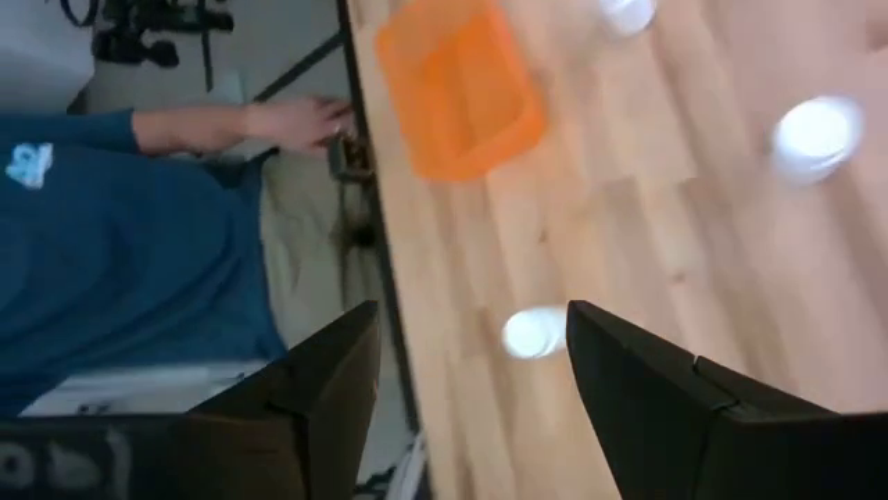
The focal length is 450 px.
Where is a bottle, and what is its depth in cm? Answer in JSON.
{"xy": [534, 332], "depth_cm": 35.0}
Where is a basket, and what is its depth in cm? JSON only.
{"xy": [458, 84], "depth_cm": 49.2}
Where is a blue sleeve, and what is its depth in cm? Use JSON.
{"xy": [104, 131], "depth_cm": 65.0}
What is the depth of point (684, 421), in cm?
6.3
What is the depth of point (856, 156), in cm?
30.3
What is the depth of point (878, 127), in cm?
29.7
